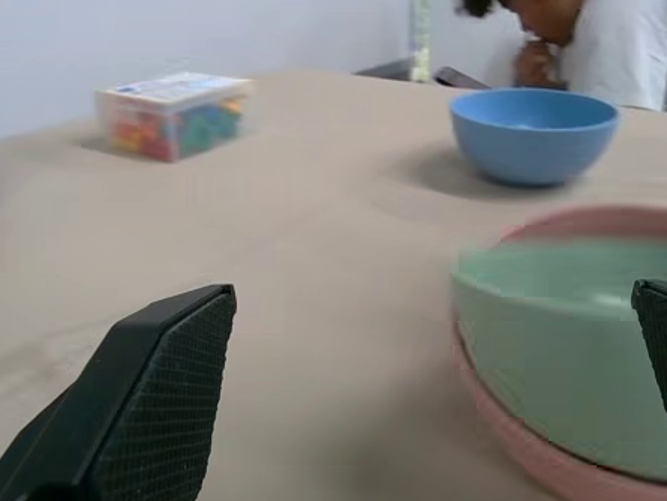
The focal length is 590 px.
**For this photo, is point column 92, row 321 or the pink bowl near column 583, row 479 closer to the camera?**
the pink bowl near column 583, row 479

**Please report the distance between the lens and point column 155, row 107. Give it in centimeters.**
55.8 centimeters

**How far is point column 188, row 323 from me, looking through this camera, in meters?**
0.082 meters

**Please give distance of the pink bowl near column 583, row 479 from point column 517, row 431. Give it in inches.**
0.9 inches

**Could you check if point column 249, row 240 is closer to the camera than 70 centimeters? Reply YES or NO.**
YES

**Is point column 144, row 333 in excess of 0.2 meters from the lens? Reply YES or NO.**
NO

